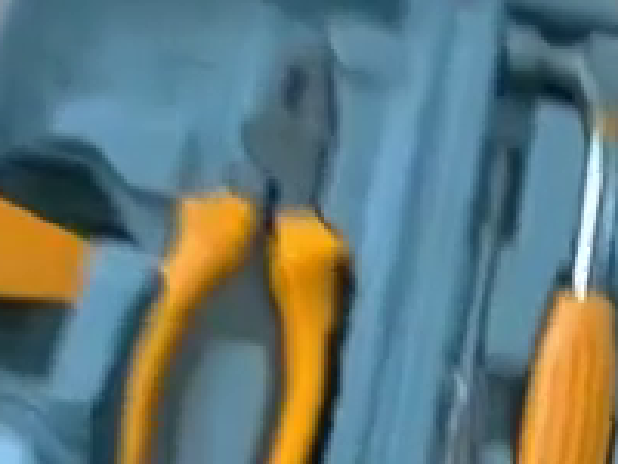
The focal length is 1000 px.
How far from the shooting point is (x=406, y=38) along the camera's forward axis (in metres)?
0.300

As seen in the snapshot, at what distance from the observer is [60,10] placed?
296 millimetres

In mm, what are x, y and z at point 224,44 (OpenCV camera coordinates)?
(-25, -54, 303)

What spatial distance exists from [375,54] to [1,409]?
0.144m

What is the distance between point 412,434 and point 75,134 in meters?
0.125

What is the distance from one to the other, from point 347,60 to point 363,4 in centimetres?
2.3

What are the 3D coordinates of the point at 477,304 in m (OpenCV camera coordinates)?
(0.046, 0.020, 0.273)

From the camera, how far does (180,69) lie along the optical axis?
296 millimetres

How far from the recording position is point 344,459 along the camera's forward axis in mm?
251

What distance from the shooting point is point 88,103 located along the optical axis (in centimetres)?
28.8

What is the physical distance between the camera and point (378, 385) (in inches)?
10.39

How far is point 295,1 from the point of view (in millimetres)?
310

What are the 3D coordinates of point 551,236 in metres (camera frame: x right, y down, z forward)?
(0.068, 0.002, 0.282)

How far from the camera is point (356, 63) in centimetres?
29.5

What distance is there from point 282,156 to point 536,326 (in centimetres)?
8.4

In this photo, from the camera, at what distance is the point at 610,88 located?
0.300 meters

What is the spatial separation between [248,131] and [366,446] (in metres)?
0.094
